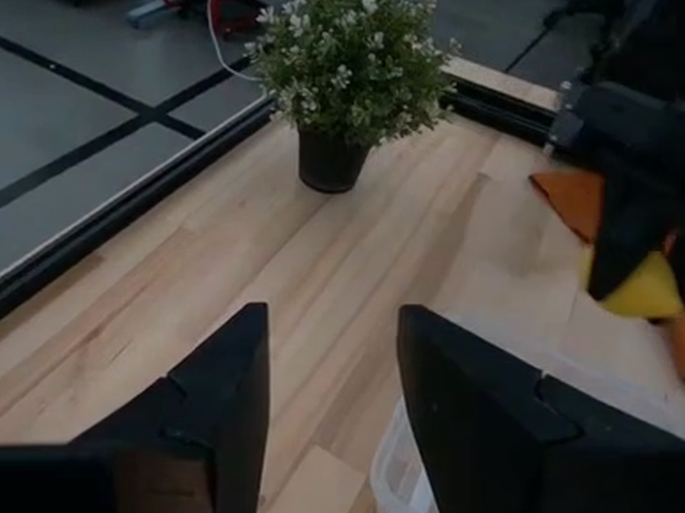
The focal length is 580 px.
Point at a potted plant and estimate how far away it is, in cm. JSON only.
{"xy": [347, 59], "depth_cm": 49.0}
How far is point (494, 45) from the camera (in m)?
3.38
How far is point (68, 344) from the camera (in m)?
0.44
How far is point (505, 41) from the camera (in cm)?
345.3
